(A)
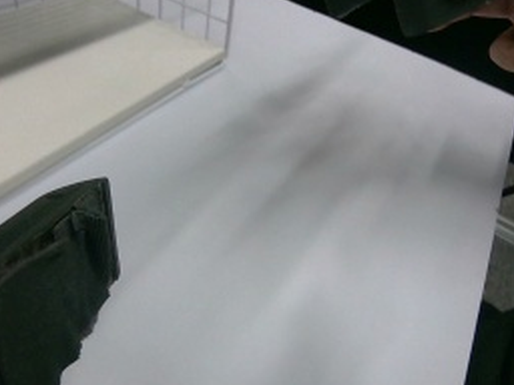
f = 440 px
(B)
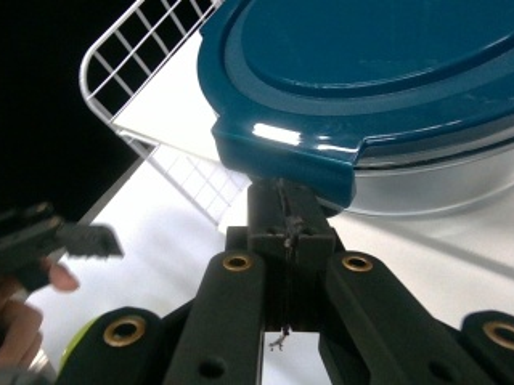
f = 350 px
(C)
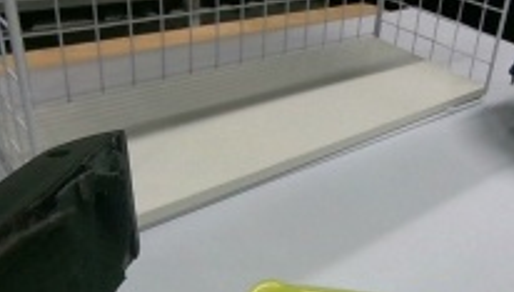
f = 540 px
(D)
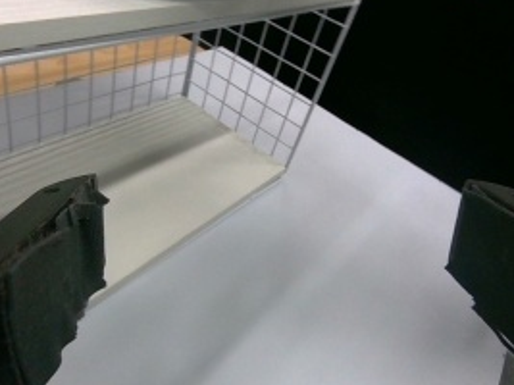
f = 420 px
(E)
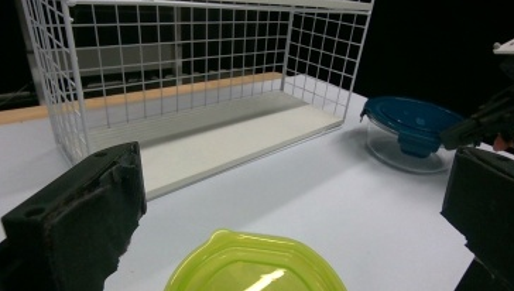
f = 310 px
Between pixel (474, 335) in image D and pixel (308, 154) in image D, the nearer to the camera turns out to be pixel (474, 335) in image D.
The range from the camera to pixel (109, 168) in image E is 7 centimetres.
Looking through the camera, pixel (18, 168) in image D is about 33 centimetres away.
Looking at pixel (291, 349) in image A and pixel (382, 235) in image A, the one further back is pixel (382, 235) in image A.
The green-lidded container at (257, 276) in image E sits 19 centimetres from the camera.
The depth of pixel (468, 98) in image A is 42 centimetres.
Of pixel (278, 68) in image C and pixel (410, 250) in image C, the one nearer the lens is pixel (410, 250) in image C.
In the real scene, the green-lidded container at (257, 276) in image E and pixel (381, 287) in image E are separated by 13 centimetres, point to point.
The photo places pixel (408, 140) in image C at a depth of 43 centimetres.
